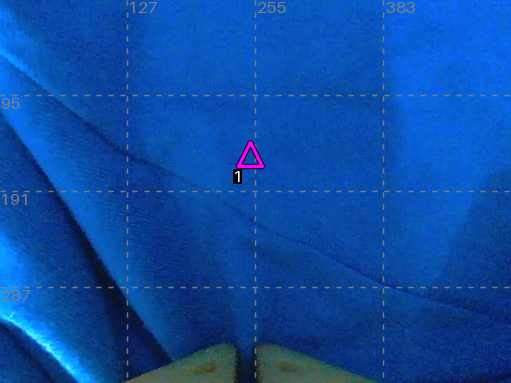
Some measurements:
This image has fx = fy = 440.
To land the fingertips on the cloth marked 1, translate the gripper zero centimetres to the right, four centimetres up and one centimetre forward.
